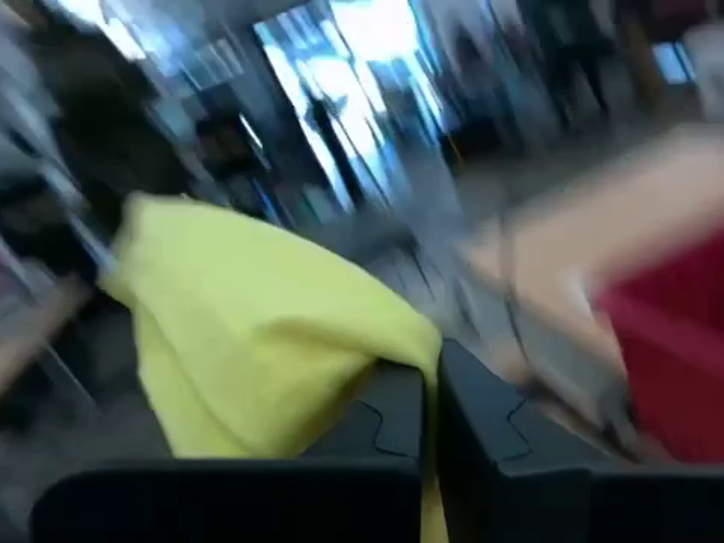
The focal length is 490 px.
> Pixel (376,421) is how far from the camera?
~6.7 cm.
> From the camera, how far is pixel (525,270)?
~102.8 cm.
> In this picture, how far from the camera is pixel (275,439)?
~9.5 cm.
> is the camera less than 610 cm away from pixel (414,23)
Yes.
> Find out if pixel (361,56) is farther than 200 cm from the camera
Yes.
